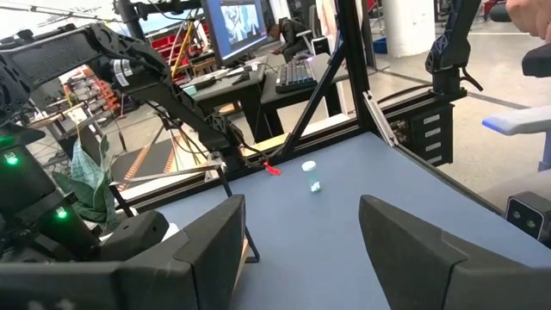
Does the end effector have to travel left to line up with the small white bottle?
no

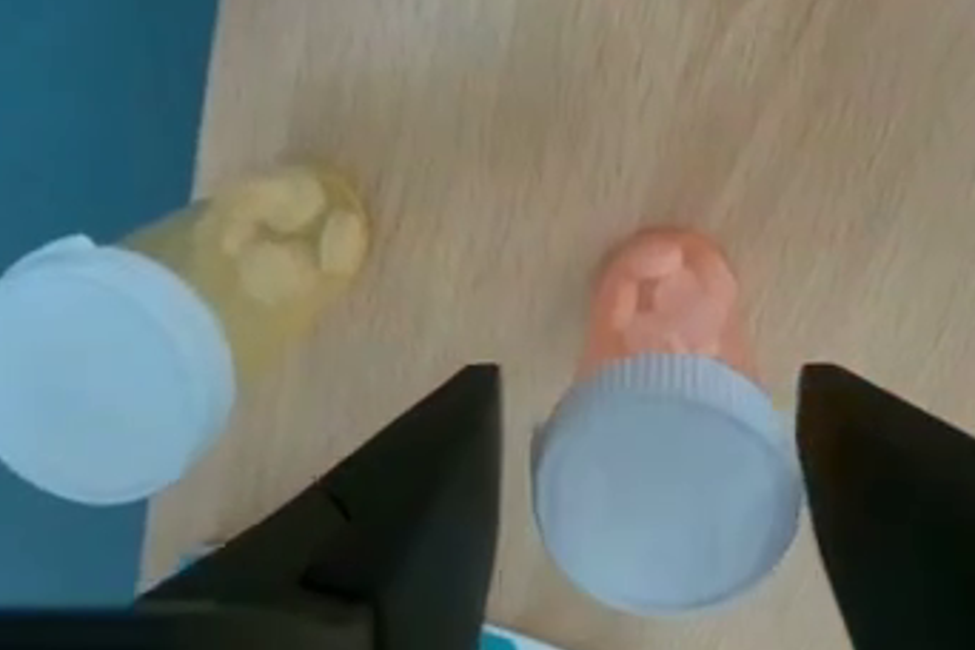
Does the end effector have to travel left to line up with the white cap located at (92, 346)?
yes

